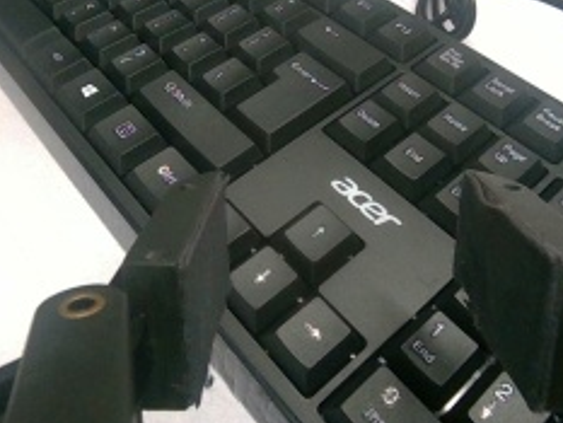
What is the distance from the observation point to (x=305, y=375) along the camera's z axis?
0.120m

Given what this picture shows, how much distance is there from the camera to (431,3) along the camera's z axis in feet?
0.728

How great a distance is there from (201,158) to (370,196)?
5.1 centimetres

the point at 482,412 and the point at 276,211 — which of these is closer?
the point at 482,412

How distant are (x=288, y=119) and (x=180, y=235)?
0.088 m

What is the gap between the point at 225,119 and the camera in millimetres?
163

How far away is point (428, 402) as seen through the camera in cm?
11.8

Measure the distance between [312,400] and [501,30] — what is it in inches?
6.95

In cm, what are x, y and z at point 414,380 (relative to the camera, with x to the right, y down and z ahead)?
(3.0, 3.8, 12.0)

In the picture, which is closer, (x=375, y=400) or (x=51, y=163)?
(x=375, y=400)

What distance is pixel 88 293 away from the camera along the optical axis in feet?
0.235

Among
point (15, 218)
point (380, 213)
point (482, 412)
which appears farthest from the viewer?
point (15, 218)

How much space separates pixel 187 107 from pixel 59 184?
0.169ft

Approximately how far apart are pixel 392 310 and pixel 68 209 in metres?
0.107

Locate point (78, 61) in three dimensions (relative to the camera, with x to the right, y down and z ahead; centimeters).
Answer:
(-7.1, -5.3, 18.2)

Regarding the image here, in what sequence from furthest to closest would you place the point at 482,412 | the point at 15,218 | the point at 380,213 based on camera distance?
the point at 15,218, the point at 380,213, the point at 482,412

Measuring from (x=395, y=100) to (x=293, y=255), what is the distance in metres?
0.062

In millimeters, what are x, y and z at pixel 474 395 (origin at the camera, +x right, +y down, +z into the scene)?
(42, 40, 116)

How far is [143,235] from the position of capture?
8.1 centimetres

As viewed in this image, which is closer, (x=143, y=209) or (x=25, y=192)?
(x=143, y=209)

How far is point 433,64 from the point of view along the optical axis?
0.561 feet

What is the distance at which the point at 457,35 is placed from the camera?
19.7 cm

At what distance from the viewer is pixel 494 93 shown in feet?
0.533
